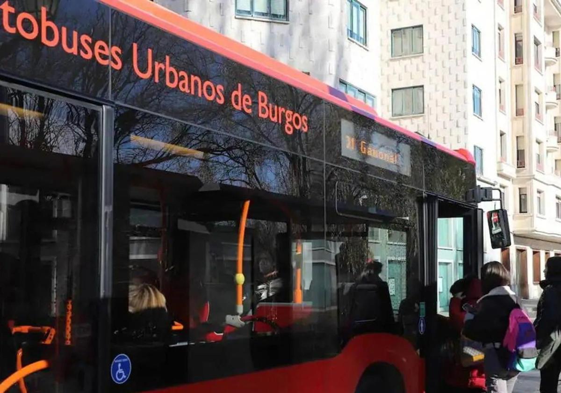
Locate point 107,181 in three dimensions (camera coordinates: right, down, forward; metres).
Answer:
(-0.71, -0.06, 2.87)

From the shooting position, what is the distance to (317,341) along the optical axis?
4.29 meters

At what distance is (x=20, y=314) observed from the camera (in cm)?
262

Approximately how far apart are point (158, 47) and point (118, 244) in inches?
37.2

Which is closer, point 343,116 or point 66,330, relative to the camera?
point 66,330

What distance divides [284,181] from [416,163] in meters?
2.04

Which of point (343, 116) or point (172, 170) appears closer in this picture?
point (172, 170)

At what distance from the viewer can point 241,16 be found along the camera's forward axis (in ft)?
67.0

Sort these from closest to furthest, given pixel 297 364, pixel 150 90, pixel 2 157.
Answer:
pixel 2 157
pixel 150 90
pixel 297 364

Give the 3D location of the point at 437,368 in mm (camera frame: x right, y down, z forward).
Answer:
(1347, 1475, 6031)

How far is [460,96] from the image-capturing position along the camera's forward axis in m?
31.1

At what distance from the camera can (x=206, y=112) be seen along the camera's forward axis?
137 inches

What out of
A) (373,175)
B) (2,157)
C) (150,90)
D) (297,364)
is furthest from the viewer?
(373,175)

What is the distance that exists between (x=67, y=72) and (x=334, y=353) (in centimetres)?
255

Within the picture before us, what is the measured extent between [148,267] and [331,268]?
1639 millimetres

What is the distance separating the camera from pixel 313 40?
69.3 feet

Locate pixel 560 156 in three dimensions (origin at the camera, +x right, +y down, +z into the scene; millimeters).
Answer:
(18217, -2629, 45656)

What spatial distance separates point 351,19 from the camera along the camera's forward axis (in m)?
23.1

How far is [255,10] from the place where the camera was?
2072cm

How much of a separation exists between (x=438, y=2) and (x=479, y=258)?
2739cm

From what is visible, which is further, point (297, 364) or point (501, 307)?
point (501, 307)

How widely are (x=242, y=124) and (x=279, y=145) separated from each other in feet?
1.16

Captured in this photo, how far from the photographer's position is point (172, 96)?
10.7 ft
